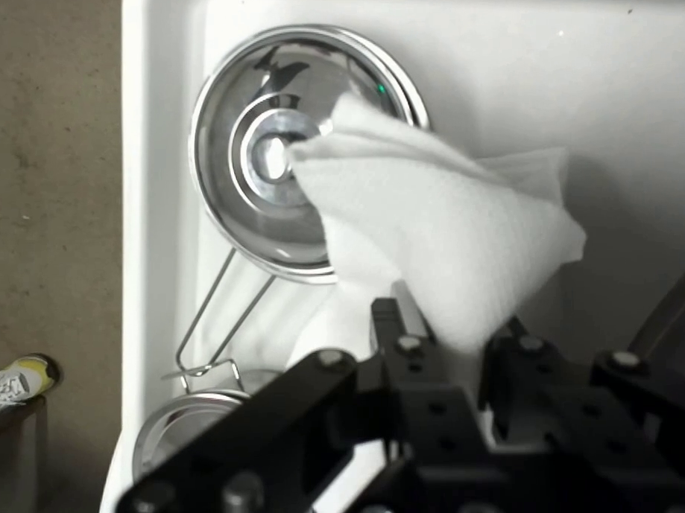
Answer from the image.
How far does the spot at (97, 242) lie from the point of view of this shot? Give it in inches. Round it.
Maybe 52 in.
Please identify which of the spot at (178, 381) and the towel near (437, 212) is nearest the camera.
The nearer one is the towel near (437, 212).
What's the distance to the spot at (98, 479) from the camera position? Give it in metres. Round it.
Looks like 1.46 m.
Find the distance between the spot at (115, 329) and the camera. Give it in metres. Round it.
Roughly 1.34 m from the viewpoint.
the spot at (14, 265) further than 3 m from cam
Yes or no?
no
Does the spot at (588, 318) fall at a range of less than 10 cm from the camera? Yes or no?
no
